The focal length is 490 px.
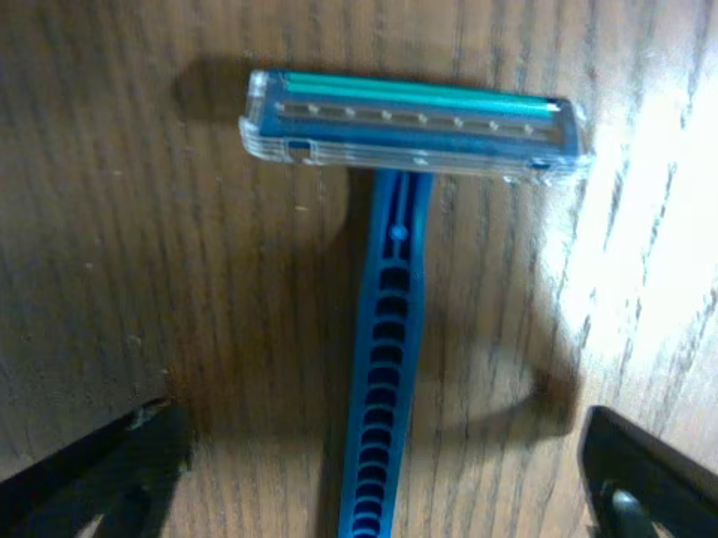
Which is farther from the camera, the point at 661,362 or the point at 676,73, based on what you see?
the point at 661,362

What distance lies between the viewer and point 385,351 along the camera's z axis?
0.084 metres

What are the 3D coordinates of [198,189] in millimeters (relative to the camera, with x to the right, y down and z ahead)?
(-26, -13, 80)

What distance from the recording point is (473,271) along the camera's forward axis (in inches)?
3.38

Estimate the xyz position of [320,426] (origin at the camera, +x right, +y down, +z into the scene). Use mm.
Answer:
(-8, 32, 98)

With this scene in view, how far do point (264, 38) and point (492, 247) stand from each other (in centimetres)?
5.0

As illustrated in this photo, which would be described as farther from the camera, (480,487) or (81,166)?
(480,487)

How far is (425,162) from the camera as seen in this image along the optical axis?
6.1 centimetres

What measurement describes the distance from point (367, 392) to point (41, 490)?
0.048m

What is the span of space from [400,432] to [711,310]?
63mm

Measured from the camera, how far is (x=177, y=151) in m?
0.078

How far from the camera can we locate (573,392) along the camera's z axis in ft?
0.315

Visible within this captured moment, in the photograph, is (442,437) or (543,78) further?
(442,437)

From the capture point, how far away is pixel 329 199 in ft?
0.265

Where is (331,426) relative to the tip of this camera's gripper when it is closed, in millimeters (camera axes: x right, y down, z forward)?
(-9, -3, 3)

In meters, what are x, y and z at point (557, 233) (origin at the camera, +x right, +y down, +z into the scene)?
(0.035, -0.006, 0.083)

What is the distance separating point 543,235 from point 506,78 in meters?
0.027

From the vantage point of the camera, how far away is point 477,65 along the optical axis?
0.073 metres

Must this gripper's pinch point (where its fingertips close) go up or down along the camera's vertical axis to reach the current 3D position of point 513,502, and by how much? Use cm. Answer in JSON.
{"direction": "down", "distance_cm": 1.8}

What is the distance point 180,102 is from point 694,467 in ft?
0.305

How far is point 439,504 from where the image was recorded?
0.351 ft

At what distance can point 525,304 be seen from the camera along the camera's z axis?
3.48 inches

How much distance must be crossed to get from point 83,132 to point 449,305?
0.220 feet

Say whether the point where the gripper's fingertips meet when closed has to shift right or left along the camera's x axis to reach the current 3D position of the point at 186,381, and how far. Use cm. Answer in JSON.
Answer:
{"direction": "left", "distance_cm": 3.6}

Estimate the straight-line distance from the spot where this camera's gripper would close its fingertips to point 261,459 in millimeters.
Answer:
25
